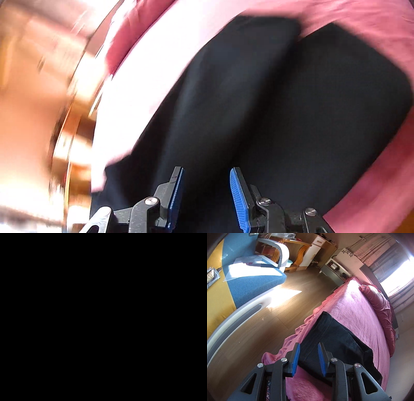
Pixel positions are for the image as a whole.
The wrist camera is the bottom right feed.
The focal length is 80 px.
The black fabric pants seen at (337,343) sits 22.5 cm from the camera.
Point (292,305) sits 80.1 cm from the camera.
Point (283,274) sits 43.6 cm from the camera.
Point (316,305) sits 97.3 cm from the camera.
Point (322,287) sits 121.5 cm from the camera.
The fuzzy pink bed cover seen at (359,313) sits 45.8 cm from the camera.
